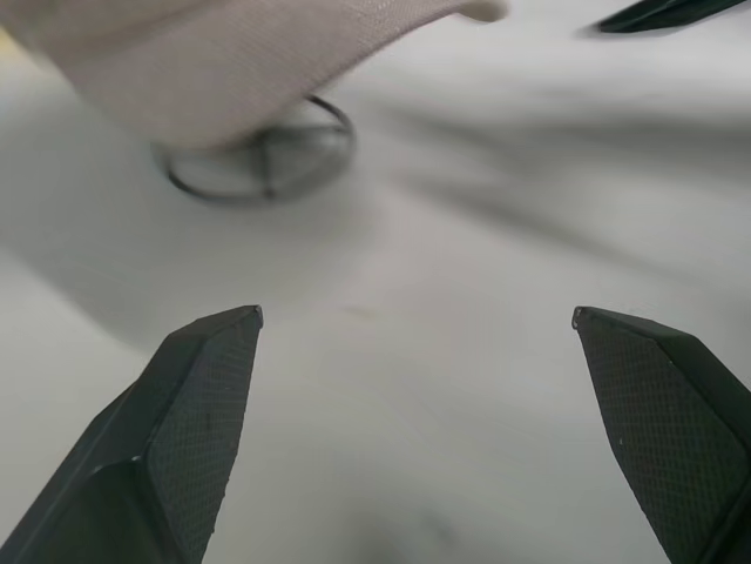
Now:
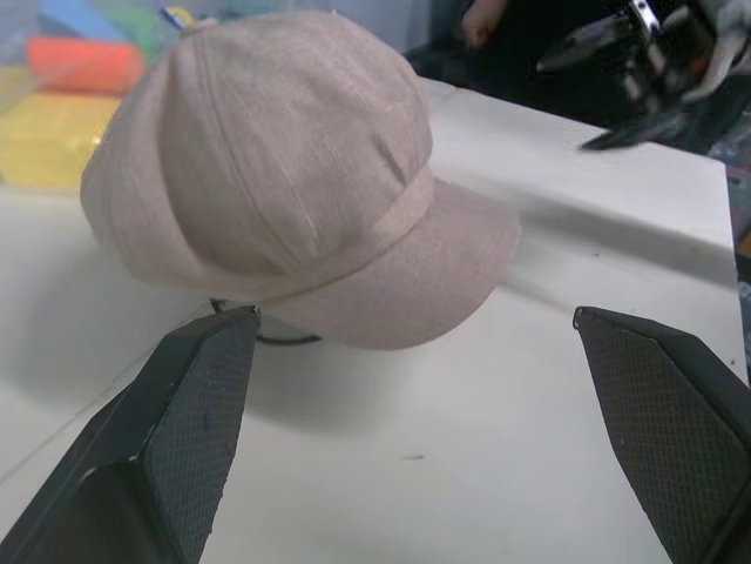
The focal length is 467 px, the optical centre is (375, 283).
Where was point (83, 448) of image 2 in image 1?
on the gripper
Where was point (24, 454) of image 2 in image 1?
out of view
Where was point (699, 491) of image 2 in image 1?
on the gripper
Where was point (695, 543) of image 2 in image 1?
on the gripper
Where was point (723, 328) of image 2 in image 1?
out of view
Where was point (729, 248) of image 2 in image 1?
out of view
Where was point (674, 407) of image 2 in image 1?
on the gripper
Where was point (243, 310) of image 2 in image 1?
on the gripper
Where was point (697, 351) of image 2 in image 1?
on the gripper
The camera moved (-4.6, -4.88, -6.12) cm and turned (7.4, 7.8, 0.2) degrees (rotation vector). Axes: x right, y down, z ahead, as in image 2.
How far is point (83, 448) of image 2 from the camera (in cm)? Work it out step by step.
In image 1: it moves with the camera, so can't triangulate
Depth by eye ≈ 5.8 cm
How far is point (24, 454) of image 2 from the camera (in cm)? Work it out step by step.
In image 1: out of view, so can't triangulate
Depth by eye ≈ 25.7 cm
